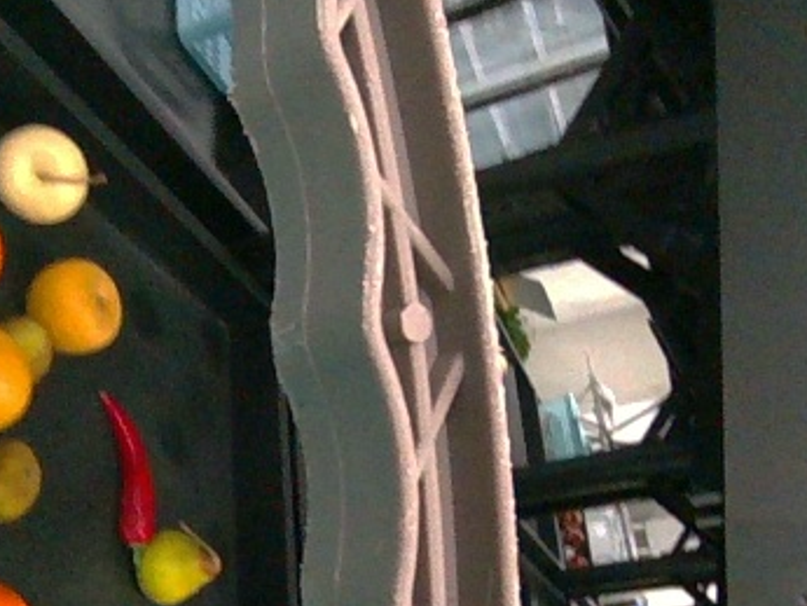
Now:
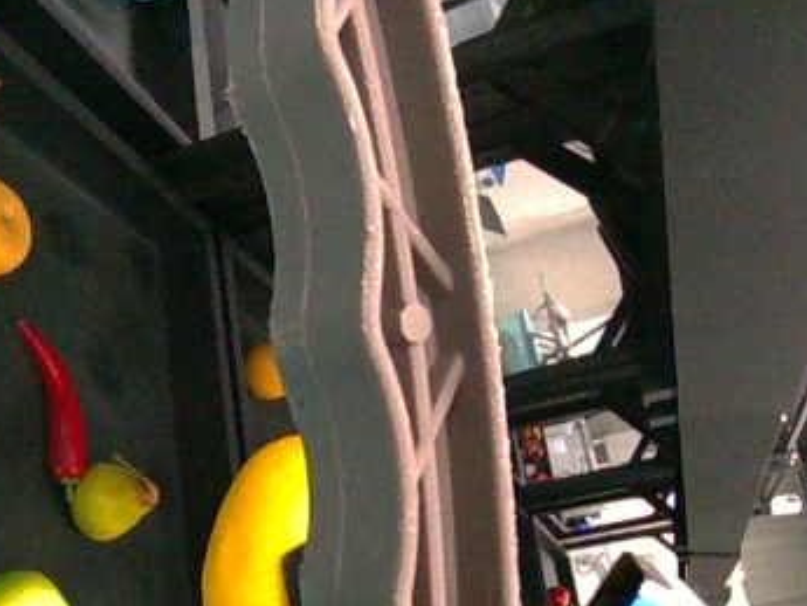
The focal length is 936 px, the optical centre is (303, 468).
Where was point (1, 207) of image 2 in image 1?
[96, 288]
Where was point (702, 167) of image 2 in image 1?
[759, 303]
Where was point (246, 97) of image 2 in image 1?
on the gripper
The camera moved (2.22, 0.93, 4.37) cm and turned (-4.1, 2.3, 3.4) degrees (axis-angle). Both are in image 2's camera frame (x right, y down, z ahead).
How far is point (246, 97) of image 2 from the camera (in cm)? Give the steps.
Same point in image 1: it moves with the camera, so can't triangulate
Estimated depth ≈ 7.3 cm
